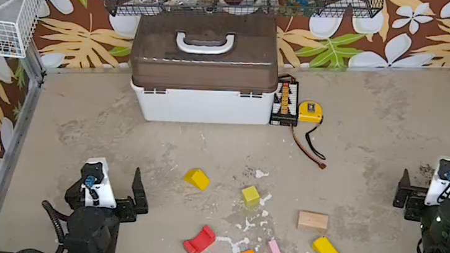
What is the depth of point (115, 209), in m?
0.81
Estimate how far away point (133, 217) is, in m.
0.83
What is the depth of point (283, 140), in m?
1.09
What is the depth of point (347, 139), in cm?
108.8
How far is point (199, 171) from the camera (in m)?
1.01
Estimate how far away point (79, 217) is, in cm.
70.3
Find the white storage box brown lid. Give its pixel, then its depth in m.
(198, 68), 0.960 m
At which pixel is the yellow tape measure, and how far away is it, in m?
(312, 112), 1.111 m
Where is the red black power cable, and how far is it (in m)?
(317, 154), 1.056 m
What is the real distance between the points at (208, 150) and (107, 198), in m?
0.34
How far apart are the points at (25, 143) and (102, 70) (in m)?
0.30
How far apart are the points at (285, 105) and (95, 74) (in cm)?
54.1
